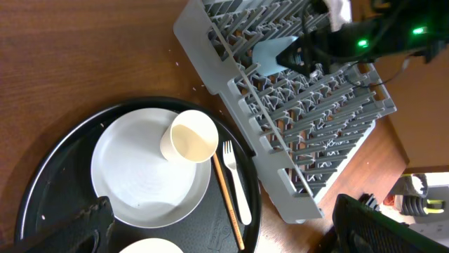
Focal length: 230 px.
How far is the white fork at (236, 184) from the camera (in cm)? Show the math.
Real span ≈ 15.9 cm
Edge pixels: (225, 142), (247, 224)
Apparent span = √((247 − 225)² + (224 − 142)²) = 85 px
Depth = focal length × real span ÷ apparent span = 230 × 15.9 ÷ 85 = 43.0 cm
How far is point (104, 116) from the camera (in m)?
0.343
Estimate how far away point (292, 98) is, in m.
0.576
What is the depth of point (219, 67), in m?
0.424
